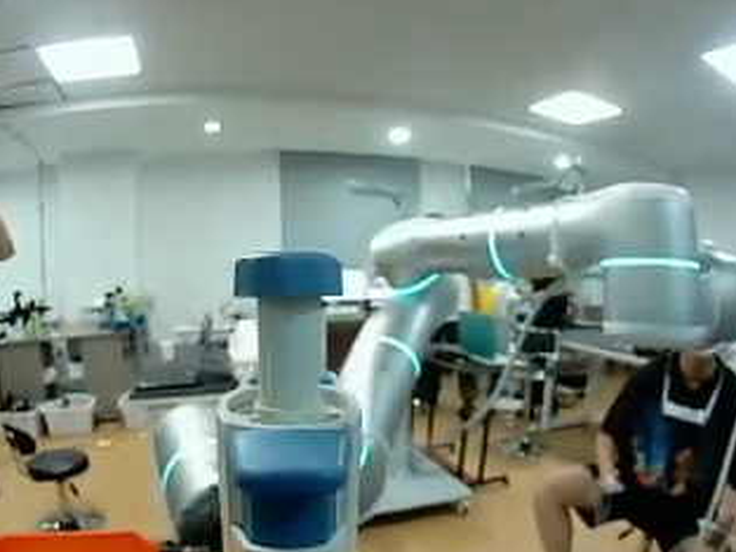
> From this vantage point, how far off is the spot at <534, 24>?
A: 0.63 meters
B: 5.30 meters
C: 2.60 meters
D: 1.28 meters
C: 2.60 meters
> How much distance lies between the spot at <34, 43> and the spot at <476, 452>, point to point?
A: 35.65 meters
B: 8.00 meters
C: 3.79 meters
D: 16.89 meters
C: 3.79 meters
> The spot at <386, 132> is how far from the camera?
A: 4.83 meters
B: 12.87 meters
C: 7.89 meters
A: 4.83 meters
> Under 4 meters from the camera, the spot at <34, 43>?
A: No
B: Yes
B: Yes
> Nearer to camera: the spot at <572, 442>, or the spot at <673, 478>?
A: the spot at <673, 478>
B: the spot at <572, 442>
A: the spot at <673, 478>
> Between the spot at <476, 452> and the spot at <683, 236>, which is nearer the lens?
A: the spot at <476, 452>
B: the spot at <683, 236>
B: the spot at <683, 236>
